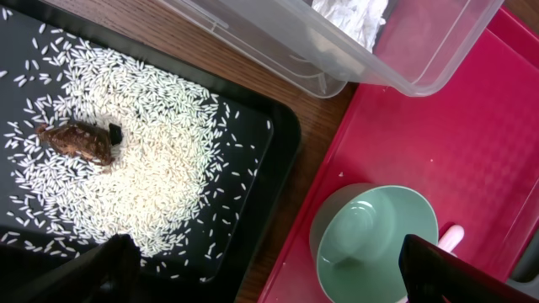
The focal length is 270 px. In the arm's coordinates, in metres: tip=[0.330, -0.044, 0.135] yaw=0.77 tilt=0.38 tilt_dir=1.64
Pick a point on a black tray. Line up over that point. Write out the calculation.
Black tray: at (278, 143)
Where the gripper would land: (226, 164)
Error right in the picture: about 0.042 m
Error up in the picture: about 0.018 m
Picture right, in the arm's axes = (cos(yaw), sin(yaw)) = (cos(0.77), sin(0.77)) = (0.718, 0.696)
Picture up, in the arm's axes = (-sin(yaw), cos(yaw)) = (-0.696, 0.718)
Move = error right * picture right + error up * picture up = 0.042 * (0.718, 0.696) + 0.018 * (-0.696, 0.718) = (0.018, 0.042) m
Goal = tip + move = (0.330, -0.044) + (0.018, 0.042) = (0.348, -0.002) m
Distance to move = sqrt(0.018^2 + 0.042^2) = 0.046 m
Lined up to begin with (within 0.02 m)? 0.046 >= 0.02, so no
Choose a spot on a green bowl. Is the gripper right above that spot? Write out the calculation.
Green bowl: at (369, 214)
Where the gripper would land: (226, 164)
Error right in the picture: about 0.142 m
Error up in the picture: about -0.058 m
Picture right, in the arm's axes = (cos(yaw), sin(yaw)) = (cos(0.77), sin(0.77)) = (0.718, 0.696)
Picture up, in the arm's axes = (-sin(yaw), cos(yaw)) = (-0.696, 0.718)
Move = error right * picture right + error up * picture up = 0.142 * (0.718, 0.696) + (-0.058) * (-0.696, 0.718) = (0.142, 0.057) m
Goal = tip + move = (0.330, -0.044) + (0.142, 0.057) = (0.472, 0.013) m
Distance to move = sqrt(0.142^2 + 0.057^2) = 0.153 m
Lined up (within 0.02 m)? 0.153 >= 0.02, so no
